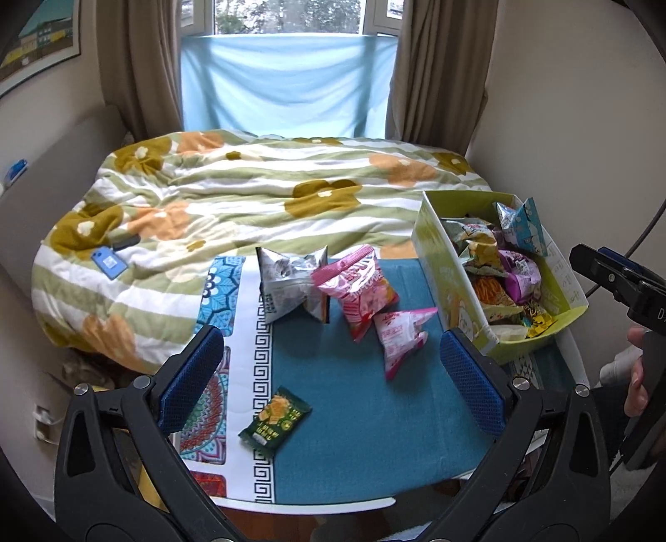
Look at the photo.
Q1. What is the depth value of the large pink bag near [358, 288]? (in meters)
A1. approximately 0.379 meters

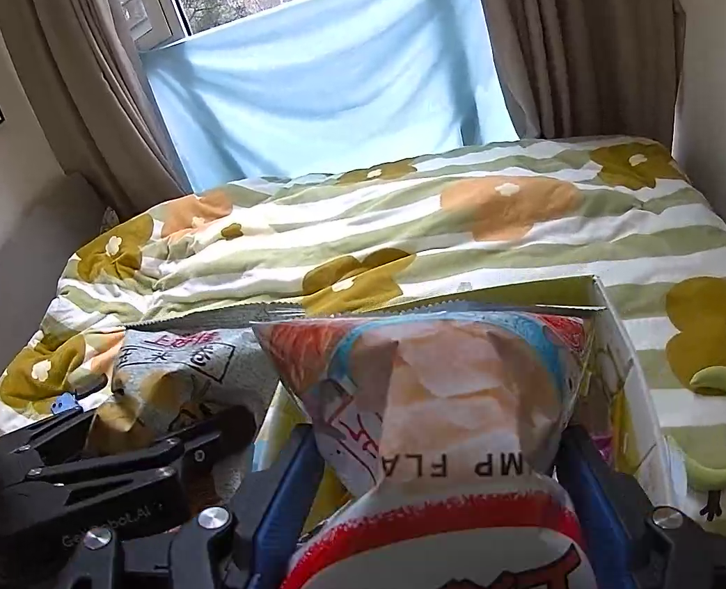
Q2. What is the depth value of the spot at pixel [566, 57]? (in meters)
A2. approximately 0.984 meters

